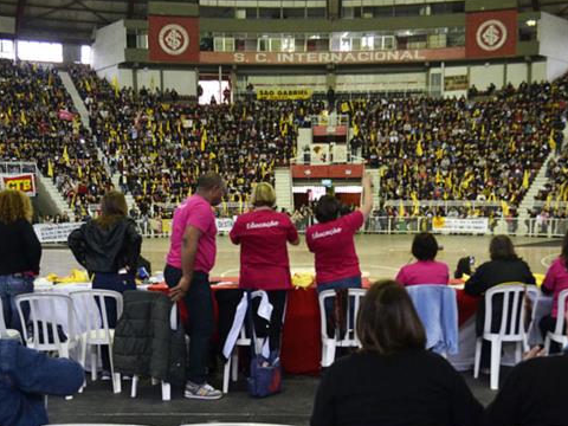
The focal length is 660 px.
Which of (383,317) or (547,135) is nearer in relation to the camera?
(383,317)

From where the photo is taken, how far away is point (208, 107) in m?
36.6

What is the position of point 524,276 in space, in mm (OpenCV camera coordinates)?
(1978, 520, 5351)

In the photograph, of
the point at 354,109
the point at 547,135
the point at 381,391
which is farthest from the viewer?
the point at 354,109

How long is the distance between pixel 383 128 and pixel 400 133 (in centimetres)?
100

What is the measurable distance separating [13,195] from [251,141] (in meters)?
27.9

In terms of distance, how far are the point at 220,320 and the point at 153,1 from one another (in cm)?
3500

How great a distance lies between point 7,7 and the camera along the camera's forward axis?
36779mm

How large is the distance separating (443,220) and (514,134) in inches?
311

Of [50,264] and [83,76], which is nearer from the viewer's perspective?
[50,264]

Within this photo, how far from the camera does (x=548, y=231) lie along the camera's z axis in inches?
927

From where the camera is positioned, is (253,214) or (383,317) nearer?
(383,317)

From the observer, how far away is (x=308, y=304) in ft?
18.7

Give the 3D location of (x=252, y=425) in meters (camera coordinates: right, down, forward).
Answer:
(-0.10, 0.70, 2.15)

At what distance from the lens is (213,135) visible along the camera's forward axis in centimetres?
3381

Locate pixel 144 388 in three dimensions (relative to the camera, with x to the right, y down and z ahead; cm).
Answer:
(-116, 146, 548)

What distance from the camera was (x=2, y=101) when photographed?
103 ft

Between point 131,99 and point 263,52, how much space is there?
8220 mm

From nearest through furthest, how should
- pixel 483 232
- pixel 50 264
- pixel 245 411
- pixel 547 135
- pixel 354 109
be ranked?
1. pixel 245 411
2. pixel 50 264
3. pixel 483 232
4. pixel 547 135
5. pixel 354 109

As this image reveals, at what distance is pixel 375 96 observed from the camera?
39154mm

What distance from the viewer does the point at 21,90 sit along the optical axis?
110 feet

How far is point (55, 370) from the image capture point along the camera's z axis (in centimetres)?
267

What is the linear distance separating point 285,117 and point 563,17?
58.8 ft
